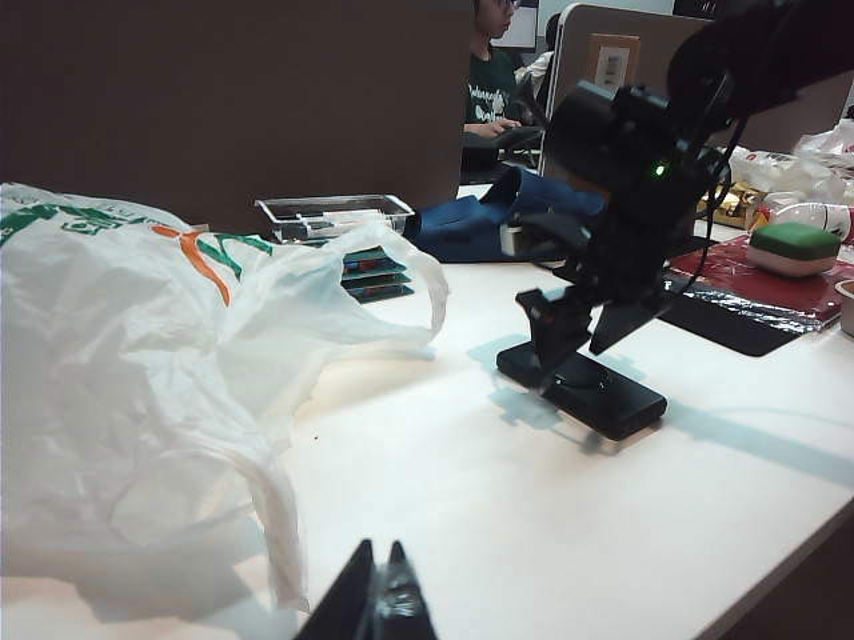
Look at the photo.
How far does the hand have to reach forward to get level with the bag at [167, 346]? Reply in plain English.
=> The fingertips would draw even with the bag at [167, 346] after a forward move of 199 mm.
Operator question: is the bag at [167, 346] on the right of the gripper? True or false?
=> false
